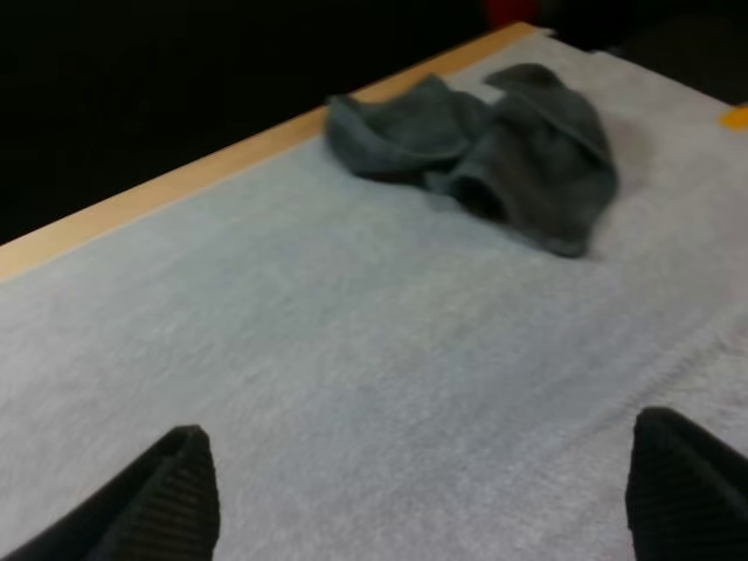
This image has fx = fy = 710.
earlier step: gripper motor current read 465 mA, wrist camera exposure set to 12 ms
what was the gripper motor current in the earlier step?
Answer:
the gripper motor current was 465 mA.
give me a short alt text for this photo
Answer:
gripper's view of a rumpled cloth on a covered table.
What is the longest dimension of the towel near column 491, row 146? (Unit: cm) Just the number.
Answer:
22.2
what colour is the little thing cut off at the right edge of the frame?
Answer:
yellow-orange
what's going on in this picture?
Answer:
a crumpled dark cloth lies on a pale, fabric-looking surface with a light wood-coloured edge, and two dark gripper tips poke in at the bottom corners.
